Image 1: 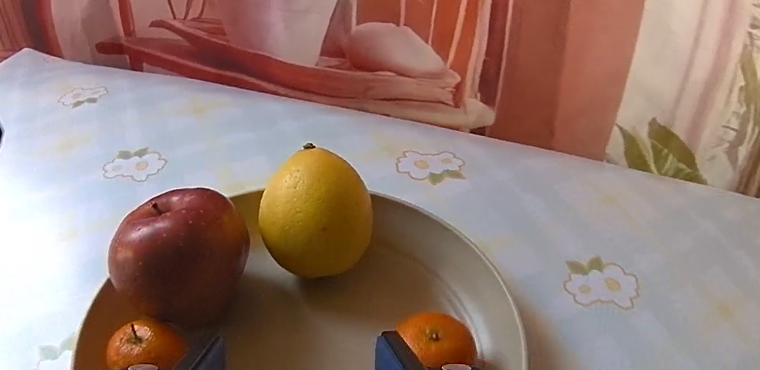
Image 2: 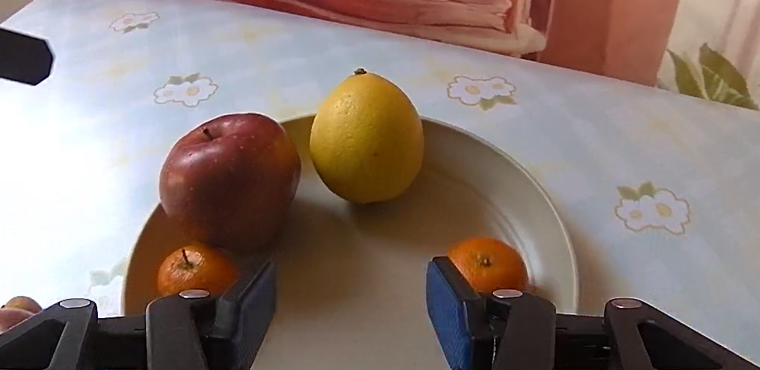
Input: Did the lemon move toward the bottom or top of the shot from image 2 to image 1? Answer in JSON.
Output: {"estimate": "bottom"}
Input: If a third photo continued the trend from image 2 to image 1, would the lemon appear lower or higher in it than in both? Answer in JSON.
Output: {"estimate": "lower"}
